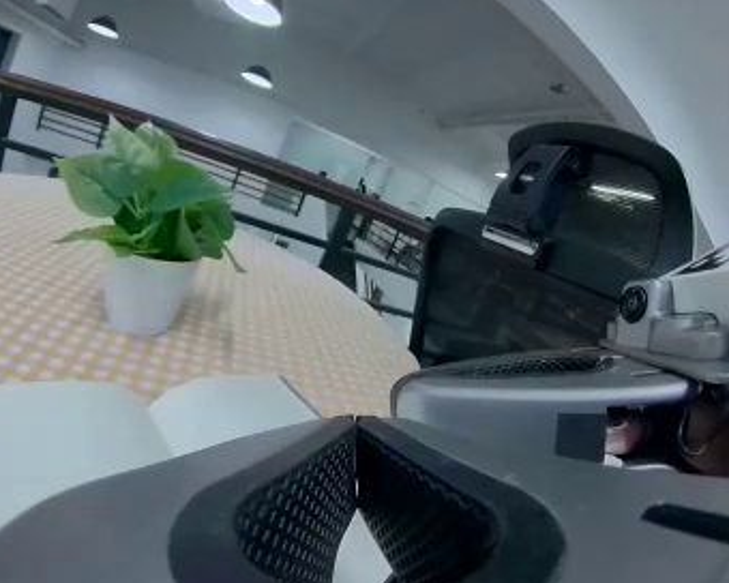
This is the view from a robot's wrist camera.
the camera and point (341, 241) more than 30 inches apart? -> Yep
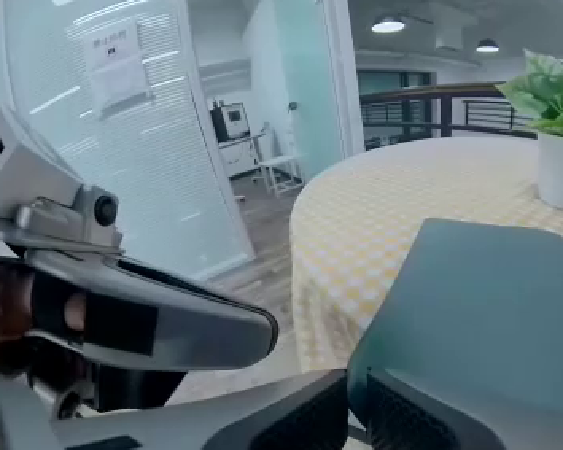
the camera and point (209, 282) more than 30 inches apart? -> Yep
